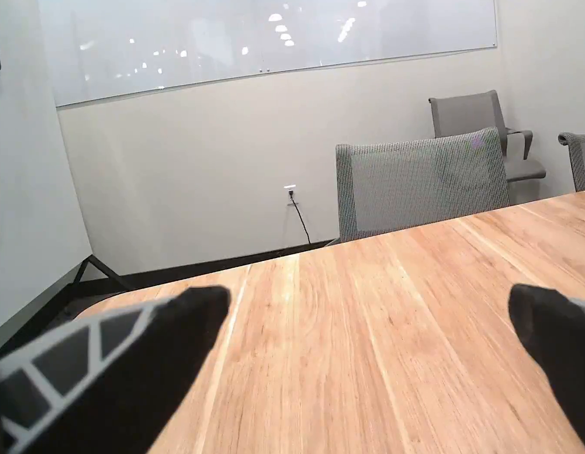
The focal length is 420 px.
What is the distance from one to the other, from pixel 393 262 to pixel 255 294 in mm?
252

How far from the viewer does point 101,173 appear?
8.699 feet

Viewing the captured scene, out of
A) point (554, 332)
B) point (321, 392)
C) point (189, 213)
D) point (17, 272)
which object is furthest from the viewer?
point (189, 213)

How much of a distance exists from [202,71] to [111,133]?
0.660 m

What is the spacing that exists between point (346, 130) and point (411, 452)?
2.319 meters

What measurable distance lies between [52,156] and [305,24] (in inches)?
63.00

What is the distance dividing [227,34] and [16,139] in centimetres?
123.4

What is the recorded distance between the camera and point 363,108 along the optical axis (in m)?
2.495

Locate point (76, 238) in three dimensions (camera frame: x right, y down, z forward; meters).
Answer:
(-1.255, 0.080, 2.541)

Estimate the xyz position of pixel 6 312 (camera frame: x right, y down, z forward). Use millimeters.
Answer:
(-1272, 387, 1888)

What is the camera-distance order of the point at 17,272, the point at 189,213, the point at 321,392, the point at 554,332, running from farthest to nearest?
the point at 189,213
the point at 17,272
the point at 321,392
the point at 554,332

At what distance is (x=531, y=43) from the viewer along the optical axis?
1.979 m

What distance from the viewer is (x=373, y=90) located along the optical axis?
8.079 feet

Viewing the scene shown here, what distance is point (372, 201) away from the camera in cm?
111.8

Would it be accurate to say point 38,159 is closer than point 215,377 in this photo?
No

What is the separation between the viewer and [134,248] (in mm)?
2783

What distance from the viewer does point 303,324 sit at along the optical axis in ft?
2.039

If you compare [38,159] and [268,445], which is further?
[38,159]

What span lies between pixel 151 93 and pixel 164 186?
561 mm

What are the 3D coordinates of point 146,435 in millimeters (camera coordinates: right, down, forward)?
(-29, 40, 84)

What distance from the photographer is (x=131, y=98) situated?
99.18 inches

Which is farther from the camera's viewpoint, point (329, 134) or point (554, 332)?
point (329, 134)

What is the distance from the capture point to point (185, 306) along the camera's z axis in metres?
0.096
